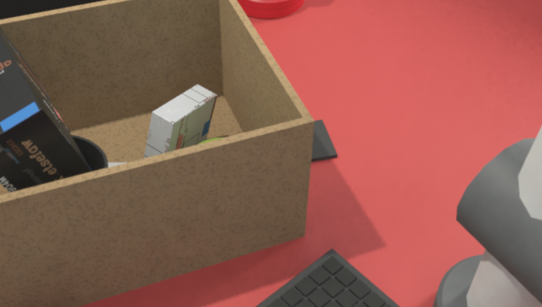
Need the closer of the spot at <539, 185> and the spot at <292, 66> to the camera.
The spot at <539, 185> sits closer.
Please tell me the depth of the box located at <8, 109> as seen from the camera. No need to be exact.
Approximately 54 centimetres.
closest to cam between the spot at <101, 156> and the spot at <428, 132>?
The spot at <101, 156>, it seems.
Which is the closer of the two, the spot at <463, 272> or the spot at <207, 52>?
The spot at <463, 272> is in front.
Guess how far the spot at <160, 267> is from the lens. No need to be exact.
That's 67 centimetres.
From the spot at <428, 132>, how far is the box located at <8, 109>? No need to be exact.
Approximately 52 centimetres.
